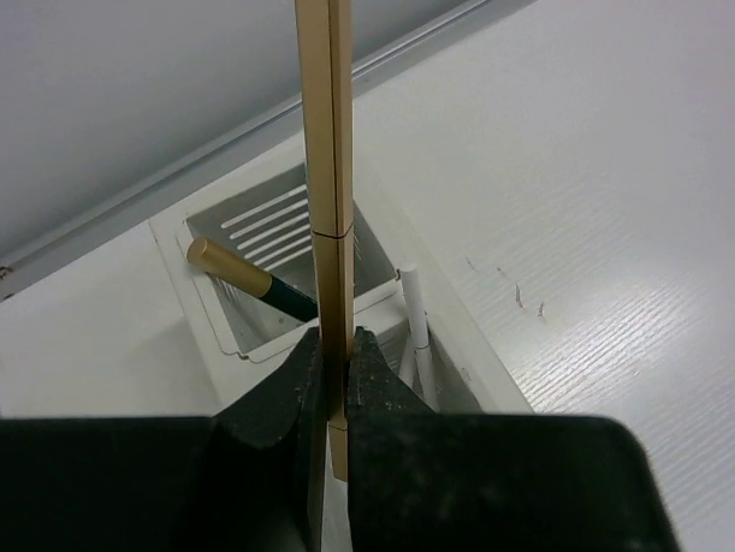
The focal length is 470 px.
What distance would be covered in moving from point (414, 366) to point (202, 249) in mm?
104

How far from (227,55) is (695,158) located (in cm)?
37.2

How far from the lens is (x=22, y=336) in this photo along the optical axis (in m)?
0.35

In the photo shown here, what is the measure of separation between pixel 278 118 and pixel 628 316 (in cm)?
32.3

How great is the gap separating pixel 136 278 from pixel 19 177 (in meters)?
0.12

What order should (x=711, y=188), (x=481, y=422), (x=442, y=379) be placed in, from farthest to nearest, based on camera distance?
(x=711, y=188), (x=442, y=379), (x=481, y=422)

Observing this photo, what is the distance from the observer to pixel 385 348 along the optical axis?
0.20 m

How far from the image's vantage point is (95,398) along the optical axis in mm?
324

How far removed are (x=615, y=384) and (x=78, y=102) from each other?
42.2 cm

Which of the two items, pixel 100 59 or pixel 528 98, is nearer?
pixel 100 59

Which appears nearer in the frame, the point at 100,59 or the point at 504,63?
the point at 100,59

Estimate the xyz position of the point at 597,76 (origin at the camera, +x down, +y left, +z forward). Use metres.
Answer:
(-0.165, -0.190, 0.389)

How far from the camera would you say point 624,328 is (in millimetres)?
311

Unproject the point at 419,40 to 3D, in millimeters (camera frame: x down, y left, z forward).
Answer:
(-218, -48, 436)

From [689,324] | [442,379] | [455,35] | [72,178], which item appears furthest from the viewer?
[455,35]

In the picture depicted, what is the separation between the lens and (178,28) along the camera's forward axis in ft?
1.12

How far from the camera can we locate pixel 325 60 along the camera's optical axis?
7.3 centimetres

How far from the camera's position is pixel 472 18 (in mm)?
434

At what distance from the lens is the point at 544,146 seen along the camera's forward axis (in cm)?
36.8

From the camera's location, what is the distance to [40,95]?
12.83 inches

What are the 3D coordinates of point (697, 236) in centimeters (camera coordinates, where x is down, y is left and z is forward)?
(-2.8, -23.2, 33.0)

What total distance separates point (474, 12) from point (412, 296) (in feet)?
1.21

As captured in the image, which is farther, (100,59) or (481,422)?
(100,59)
